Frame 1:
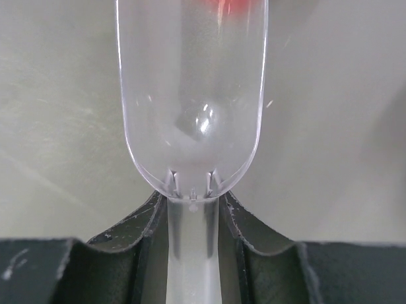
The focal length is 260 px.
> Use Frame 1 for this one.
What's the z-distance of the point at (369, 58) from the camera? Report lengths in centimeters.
20.6
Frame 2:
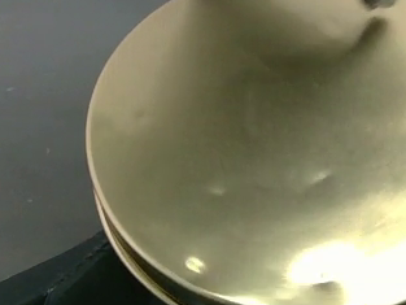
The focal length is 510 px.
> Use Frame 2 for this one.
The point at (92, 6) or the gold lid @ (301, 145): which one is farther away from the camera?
point at (92, 6)
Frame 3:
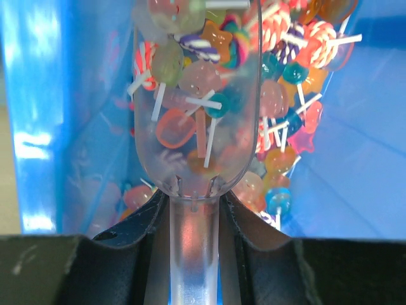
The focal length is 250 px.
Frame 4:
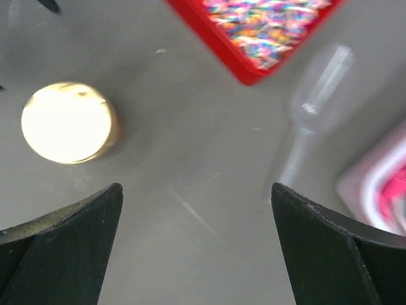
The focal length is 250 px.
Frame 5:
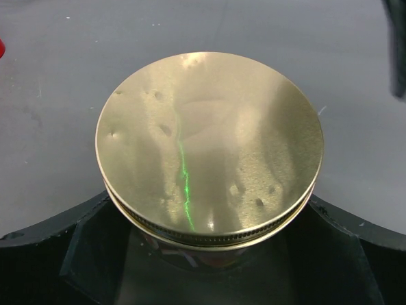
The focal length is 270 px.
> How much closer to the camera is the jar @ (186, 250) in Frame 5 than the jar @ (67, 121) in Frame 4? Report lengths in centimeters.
16.0
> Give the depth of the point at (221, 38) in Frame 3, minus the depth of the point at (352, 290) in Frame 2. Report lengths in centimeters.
4.1
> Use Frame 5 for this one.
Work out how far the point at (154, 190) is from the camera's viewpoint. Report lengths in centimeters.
8.1
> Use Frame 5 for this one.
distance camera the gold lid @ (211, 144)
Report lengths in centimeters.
8.9
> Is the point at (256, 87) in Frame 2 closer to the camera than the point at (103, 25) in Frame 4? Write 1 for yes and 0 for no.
1
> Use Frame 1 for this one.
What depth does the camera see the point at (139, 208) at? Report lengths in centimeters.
10.4
